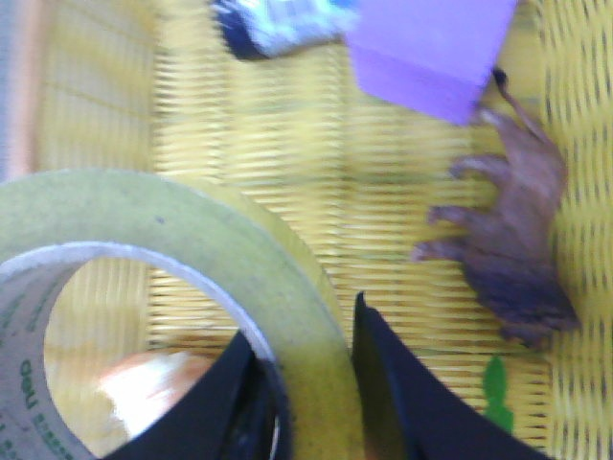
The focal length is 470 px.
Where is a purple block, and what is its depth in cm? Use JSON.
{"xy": [424, 55], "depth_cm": 19.5}
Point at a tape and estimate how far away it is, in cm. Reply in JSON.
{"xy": [67, 219], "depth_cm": 9.2}
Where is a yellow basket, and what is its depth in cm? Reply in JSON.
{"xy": [130, 83], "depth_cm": 27.2}
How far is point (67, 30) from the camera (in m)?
0.240
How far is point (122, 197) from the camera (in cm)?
9.4
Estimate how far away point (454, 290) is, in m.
0.243
